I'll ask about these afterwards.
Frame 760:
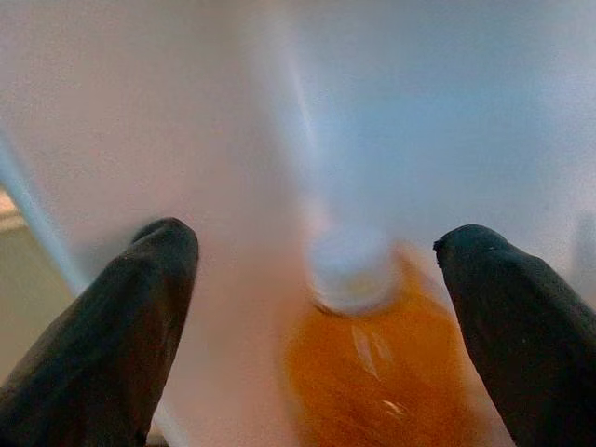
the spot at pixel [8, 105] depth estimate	77 millimeters
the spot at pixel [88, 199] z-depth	85 millimeters
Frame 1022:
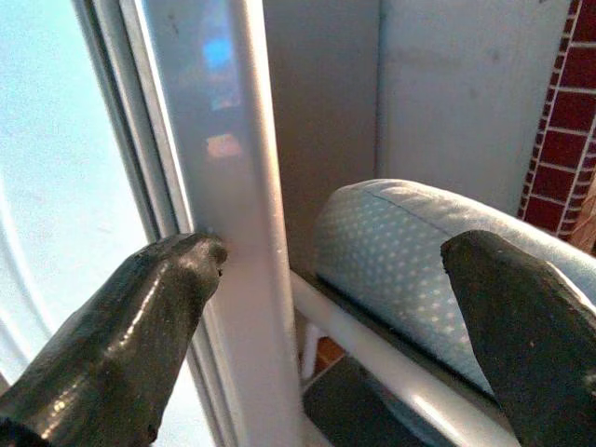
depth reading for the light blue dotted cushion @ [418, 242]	218 millimeters
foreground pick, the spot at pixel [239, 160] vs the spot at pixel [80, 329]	The spot at pixel [80, 329]
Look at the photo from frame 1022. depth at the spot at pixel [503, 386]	76 millimeters
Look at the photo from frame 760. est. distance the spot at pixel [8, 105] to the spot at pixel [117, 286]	48 millimeters
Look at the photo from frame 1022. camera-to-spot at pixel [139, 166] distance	98 millimeters
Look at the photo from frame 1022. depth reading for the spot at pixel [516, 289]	72 millimeters
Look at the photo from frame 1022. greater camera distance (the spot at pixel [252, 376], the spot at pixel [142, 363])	The spot at pixel [252, 376]
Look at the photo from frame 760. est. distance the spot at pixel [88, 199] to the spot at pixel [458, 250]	84 millimeters
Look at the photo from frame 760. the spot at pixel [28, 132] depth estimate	76 millimeters
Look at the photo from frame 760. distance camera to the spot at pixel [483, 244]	76 millimeters
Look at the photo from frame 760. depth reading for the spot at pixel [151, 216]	100 millimeters
